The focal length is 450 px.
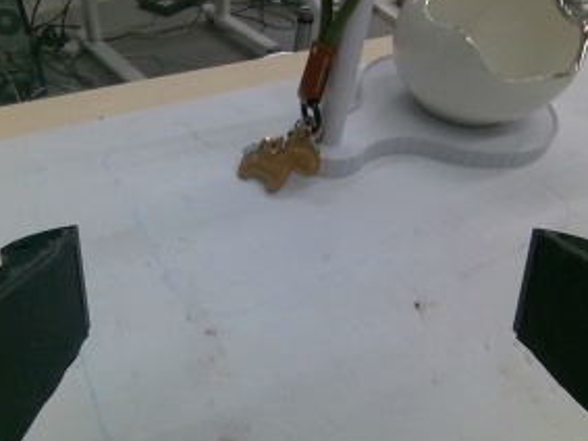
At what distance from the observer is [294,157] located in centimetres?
30.8

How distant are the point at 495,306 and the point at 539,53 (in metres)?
0.226

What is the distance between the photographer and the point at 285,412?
0.670 ft

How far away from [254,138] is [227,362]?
18.8 centimetres

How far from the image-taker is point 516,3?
377mm

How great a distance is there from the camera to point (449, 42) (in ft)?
1.033

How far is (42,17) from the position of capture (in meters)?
1.825

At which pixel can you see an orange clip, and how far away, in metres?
(316, 71), 0.283 metres

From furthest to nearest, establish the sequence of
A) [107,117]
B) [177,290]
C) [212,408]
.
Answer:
[107,117] > [177,290] > [212,408]

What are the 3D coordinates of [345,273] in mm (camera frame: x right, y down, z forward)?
(29, 31, 266)

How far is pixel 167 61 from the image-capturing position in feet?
5.756

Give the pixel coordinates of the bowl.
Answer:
[491, 50]

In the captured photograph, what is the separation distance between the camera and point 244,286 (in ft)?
0.820

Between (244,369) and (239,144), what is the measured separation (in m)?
0.181

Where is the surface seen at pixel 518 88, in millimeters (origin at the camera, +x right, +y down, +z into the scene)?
(152, -90, 319)

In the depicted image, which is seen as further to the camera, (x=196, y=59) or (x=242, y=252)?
(x=196, y=59)

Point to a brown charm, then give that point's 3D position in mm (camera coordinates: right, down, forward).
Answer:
(279,161), at (-11, -41, 309)

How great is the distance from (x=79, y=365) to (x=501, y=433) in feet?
0.648

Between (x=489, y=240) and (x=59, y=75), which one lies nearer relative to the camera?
(x=489, y=240)

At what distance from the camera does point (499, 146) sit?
1.169 ft
